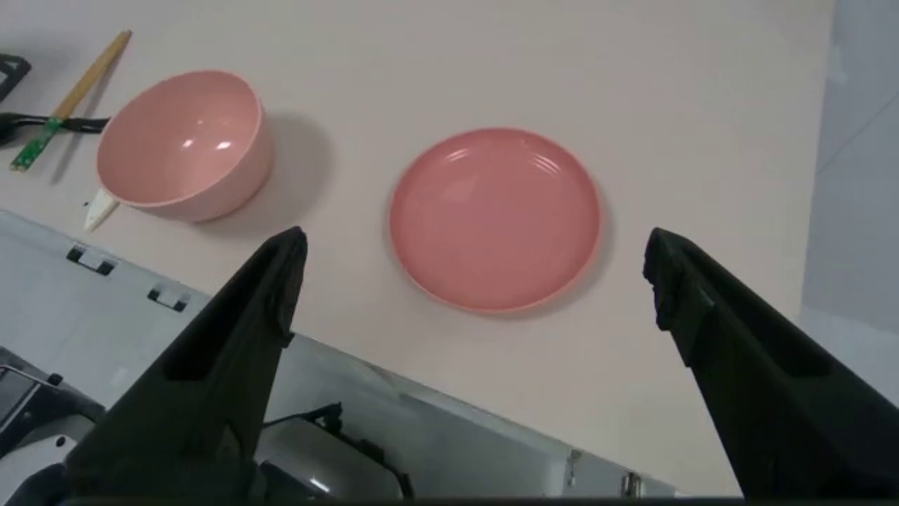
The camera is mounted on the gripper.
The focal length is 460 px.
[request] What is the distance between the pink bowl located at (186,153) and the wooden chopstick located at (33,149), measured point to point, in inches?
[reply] 7.0 inches
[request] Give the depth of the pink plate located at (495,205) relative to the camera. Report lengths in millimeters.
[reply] 391 millimeters
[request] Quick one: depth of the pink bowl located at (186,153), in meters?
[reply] 0.441 meters
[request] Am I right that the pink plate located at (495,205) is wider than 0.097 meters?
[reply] yes
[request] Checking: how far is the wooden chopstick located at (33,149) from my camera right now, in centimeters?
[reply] 47.1 centimeters
